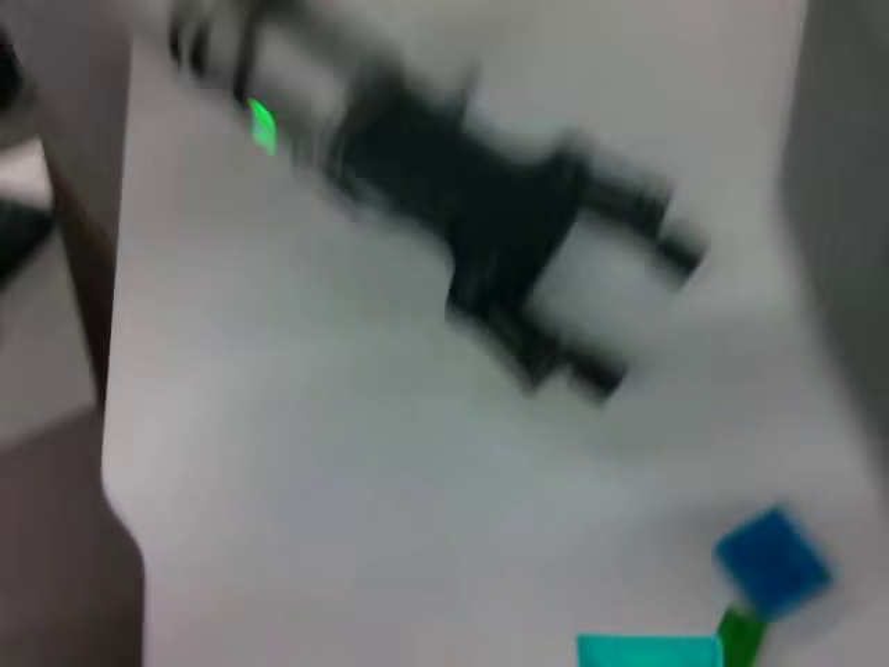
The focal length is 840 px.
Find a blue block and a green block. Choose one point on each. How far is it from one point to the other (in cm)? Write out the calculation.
Blue block: at (773, 563), depth ≈ 32.2 cm
Green block: at (742, 632), depth ≈ 31.0 cm
Offset across the image ≈ 2.7 cm
Depth offset = 32.2 − 31.0 = 1.2 cm
Total distance = √(offset across the image² + depth offset²) = √(2.7² + 1.2²) = 3.0 cm
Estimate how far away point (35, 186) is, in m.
0.830
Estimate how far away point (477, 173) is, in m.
0.340
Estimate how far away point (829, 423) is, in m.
0.354
